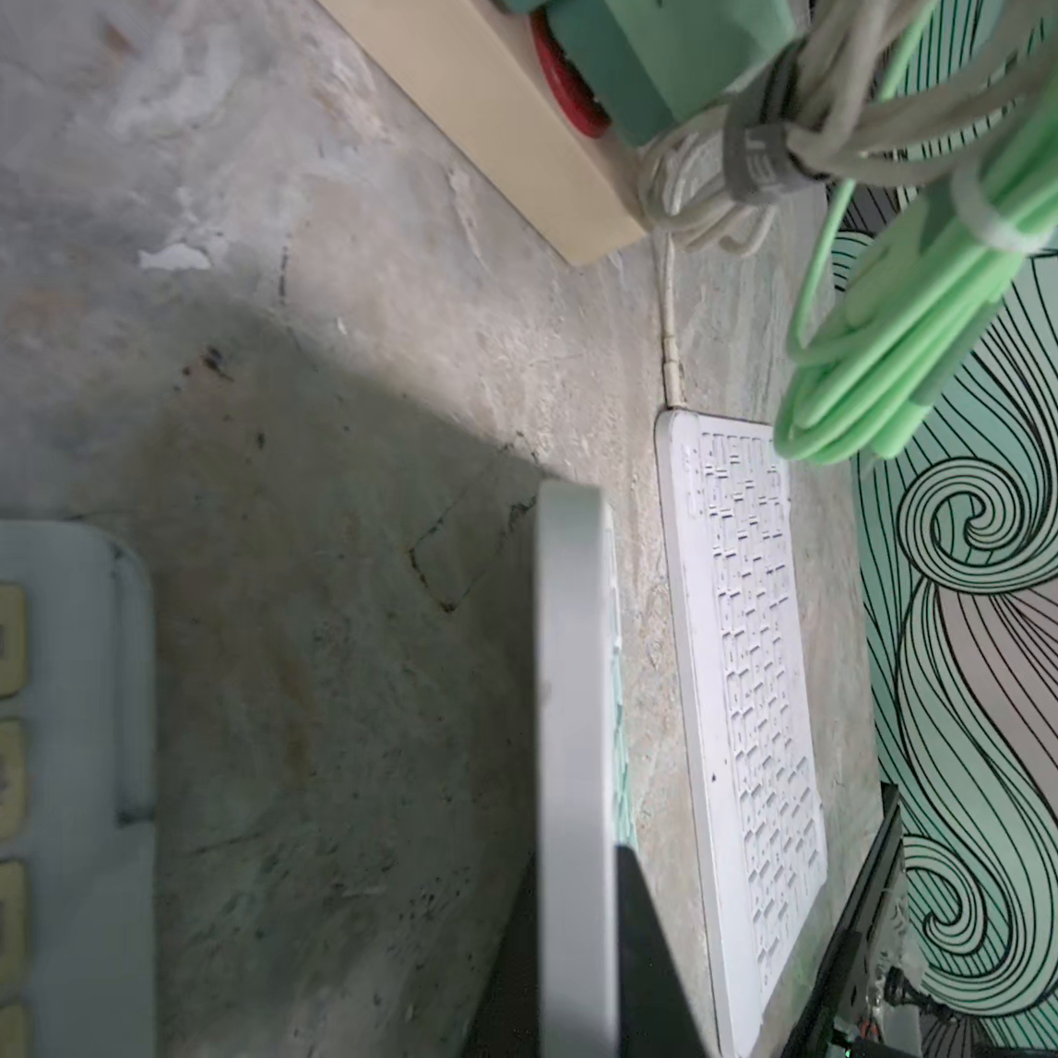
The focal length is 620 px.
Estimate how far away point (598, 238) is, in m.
0.193
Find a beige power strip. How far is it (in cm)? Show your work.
Pixel: (424, 17)
Edge pixels: (431, 119), (528, 25)
Apparent span = sqrt((528 - 431)^2 + (119 - 25)^2) = 135 px
Physical span ≈ 3.1 cm
Distance = focal length * physical span / apparent span = 620 * 3.1 / 135 = 14.2 cm
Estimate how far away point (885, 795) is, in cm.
57.5
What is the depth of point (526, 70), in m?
0.143
